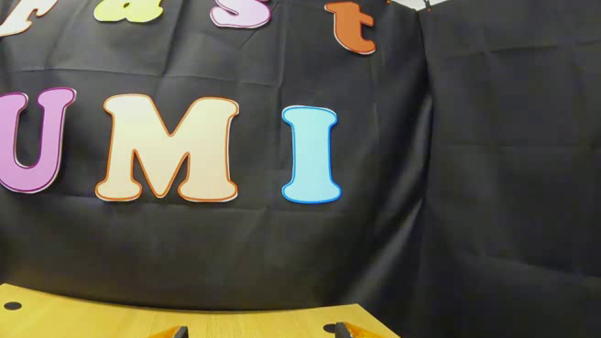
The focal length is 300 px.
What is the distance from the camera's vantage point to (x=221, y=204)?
70.3 centimetres

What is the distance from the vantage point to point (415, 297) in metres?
0.927

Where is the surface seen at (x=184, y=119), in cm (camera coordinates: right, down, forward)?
(-28.5, -14.6, 68.5)

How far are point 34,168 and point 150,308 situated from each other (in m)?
0.523

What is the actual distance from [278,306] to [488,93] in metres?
1.015

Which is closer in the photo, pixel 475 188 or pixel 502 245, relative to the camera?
pixel 502 245

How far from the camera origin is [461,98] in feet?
2.977

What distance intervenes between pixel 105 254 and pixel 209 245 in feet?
0.894

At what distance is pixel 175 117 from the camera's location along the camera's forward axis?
67.8cm

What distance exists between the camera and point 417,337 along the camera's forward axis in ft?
2.813

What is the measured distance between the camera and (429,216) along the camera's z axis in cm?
96.6

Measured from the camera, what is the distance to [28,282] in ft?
1.546

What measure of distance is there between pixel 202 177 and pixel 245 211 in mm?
145

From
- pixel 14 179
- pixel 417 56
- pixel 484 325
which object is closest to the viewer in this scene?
pixel 14 179

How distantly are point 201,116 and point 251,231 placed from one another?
358 mm

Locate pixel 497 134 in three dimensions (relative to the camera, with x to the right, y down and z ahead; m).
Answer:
(0.632, -0.143, 0.782)

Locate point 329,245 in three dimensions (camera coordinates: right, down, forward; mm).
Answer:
(86, 244, 809)

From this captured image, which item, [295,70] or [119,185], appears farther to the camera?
[295,70]

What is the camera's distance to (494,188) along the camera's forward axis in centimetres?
77.0

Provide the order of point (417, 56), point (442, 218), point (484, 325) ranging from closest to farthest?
1. point (484, 325)
2. point (442, 218)
3. point (417, 56)

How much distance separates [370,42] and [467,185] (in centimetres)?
63.6

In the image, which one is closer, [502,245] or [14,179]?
[14,179]

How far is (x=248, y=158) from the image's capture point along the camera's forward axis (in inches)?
29.16
